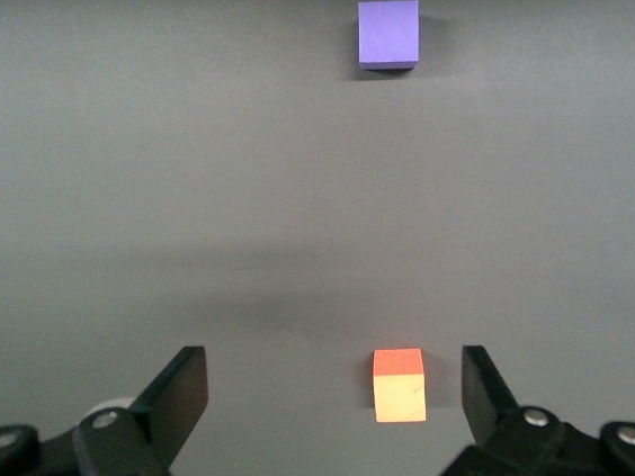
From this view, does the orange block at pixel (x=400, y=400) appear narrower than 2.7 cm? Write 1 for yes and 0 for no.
0
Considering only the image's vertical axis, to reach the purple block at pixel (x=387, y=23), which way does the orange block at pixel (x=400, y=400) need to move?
up
